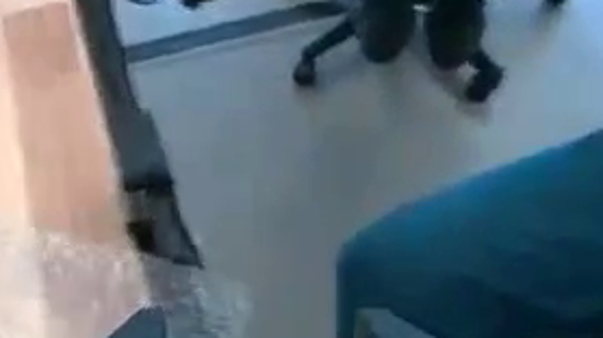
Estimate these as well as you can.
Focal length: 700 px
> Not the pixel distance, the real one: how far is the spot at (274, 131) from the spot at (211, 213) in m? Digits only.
0.26
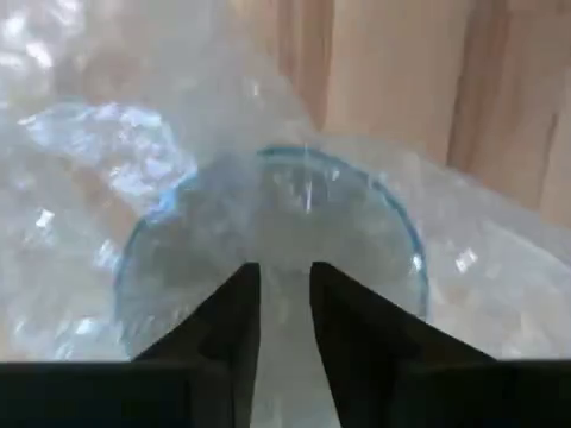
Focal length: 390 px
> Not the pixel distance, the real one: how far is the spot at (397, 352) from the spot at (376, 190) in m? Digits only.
0.16
